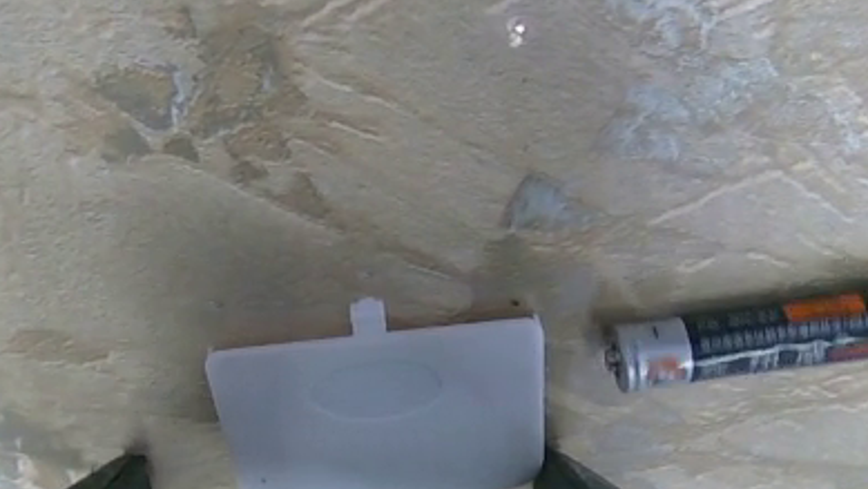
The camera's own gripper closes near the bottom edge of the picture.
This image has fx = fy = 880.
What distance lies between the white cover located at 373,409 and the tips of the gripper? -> 0.6 inches
